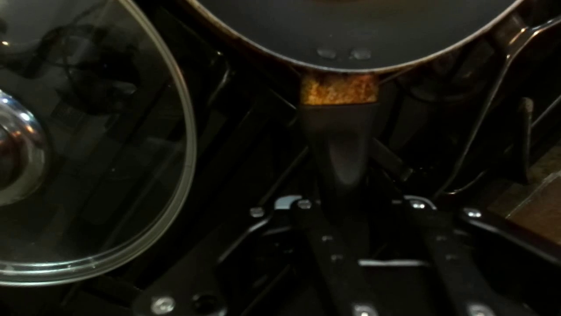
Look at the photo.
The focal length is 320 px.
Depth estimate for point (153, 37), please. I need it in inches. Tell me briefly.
The camera sees point (153, 37) at a depth of 6.0 in.
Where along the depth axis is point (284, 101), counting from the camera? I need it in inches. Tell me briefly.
Looking through the camera, point (284, 101) is about 8.5 in away.
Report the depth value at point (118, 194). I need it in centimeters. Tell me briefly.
Along the camera's viewing axis, point (118, 194) is 20.2 cm out.
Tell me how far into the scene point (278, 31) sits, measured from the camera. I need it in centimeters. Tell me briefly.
The camera is separated from point (278, 31) by 13.8 cm.
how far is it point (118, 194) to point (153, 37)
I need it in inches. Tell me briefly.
The actual distance between point (118, 194) and point (153, 37) is close to 4.0 in.
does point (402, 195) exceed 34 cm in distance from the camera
no
